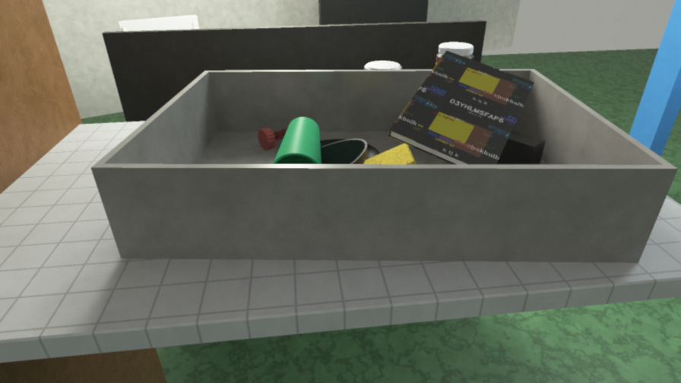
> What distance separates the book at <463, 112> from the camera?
56.8 cm
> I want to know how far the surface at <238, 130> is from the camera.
84.5 cm
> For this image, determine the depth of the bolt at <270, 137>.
74.8 cm
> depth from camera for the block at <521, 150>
66.6 cm
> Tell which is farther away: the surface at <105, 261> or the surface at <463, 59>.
The surface at <463, 59>
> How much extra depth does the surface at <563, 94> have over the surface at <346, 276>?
17.3 cm
